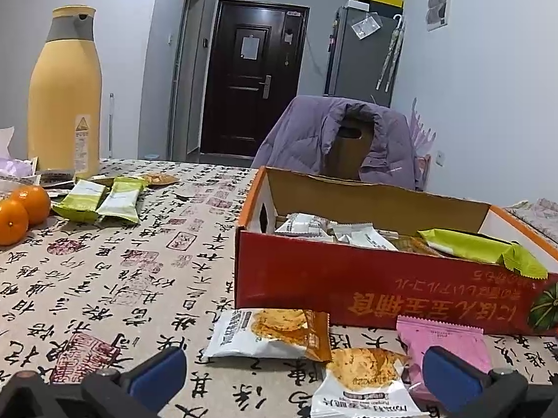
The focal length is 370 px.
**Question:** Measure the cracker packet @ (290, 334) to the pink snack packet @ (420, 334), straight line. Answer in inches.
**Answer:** 3.8

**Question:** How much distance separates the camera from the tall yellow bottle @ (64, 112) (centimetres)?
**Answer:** 47.4

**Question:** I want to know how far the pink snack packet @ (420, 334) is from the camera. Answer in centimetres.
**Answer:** 26.0

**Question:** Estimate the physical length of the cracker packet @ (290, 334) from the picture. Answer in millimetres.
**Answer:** 81

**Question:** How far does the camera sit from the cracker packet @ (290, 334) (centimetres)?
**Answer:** 23.9

